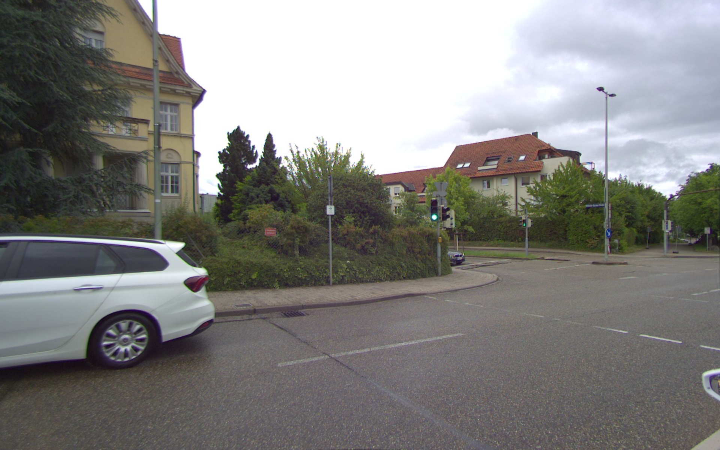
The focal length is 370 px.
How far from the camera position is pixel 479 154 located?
52528 mm

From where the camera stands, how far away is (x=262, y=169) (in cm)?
1960

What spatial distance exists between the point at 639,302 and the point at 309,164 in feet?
39.5

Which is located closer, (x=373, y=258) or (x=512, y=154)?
(x=373, y=258)

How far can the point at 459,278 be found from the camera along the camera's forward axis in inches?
517

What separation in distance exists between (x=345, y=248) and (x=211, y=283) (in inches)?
303

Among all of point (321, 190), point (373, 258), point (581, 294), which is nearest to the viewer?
point (581, 294)

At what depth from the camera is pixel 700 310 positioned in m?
7.39

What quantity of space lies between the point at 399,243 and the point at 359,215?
1976mm

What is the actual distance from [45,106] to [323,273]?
8.58 meters

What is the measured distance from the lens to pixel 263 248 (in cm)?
1112

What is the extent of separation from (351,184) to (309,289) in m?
5.61

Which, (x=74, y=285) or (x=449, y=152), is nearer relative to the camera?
(x=74, y=285)

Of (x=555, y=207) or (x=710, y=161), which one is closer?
(x=555, y=207)

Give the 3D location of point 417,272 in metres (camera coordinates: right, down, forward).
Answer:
(1.99, 1.56, 13.52)

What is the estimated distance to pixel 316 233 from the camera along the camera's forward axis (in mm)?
12194

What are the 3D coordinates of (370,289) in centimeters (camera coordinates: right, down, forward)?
(20, 156, 976)

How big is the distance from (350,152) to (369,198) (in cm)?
520

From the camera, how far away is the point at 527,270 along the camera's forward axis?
17146 mm

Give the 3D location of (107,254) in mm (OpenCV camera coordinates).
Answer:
(-2924, 299, 4223)

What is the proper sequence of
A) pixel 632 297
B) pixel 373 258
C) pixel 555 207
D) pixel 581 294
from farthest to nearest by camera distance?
pixel 555 207 > pixel 373 258 > pixel 581 294 > pixel 632 297

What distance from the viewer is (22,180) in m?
9.62

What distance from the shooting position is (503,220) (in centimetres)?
4103
